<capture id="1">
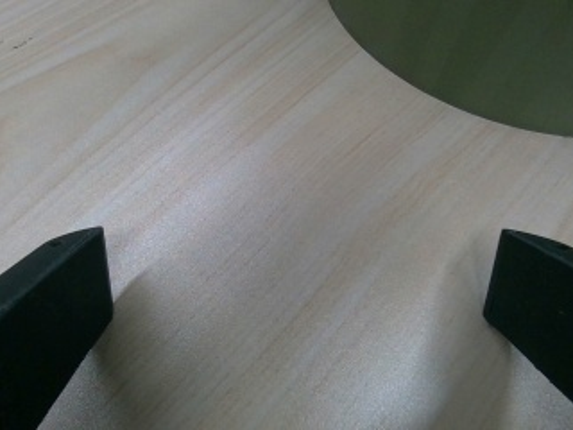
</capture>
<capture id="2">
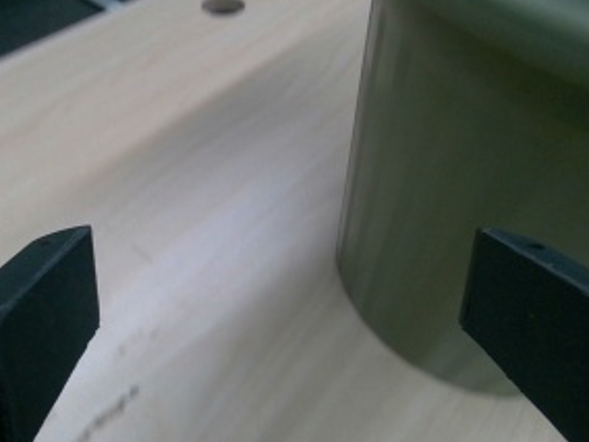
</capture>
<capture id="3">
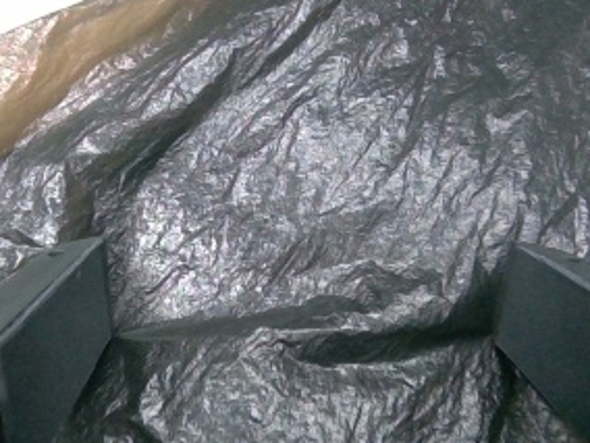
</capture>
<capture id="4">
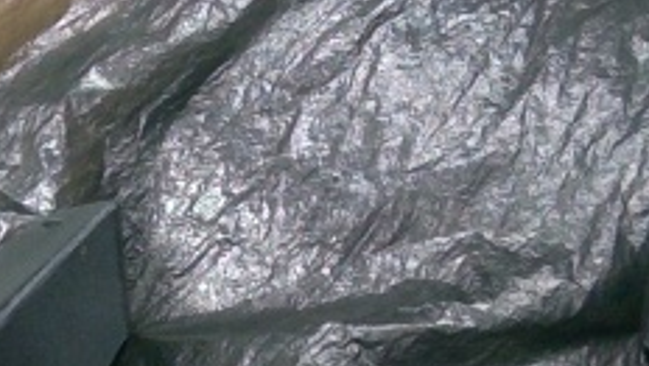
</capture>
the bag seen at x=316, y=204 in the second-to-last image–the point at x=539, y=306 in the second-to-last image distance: 5 cm
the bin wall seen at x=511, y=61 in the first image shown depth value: 11 cm
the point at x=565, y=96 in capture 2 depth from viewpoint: 11 cm
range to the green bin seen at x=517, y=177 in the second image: 14 cm
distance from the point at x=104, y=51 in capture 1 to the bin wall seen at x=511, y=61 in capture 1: 13 cm
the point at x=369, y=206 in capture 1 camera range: 11 cm
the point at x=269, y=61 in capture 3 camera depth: 13 cm
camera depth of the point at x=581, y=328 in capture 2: 7 cm
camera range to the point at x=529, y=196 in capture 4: 12 cm
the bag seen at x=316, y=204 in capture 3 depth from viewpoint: 11 cm
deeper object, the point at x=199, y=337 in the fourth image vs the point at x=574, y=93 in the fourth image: the point at x=574, y=93 in the fourth image
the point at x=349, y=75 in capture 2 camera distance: 43 cm
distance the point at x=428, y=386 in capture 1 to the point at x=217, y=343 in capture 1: 5 cm
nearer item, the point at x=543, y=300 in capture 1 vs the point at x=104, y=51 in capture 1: the point at x=543, y=300 in capture 1
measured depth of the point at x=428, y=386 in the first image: 9 cm
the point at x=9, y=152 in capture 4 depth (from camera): 12 cm
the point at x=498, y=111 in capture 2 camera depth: 13 cm
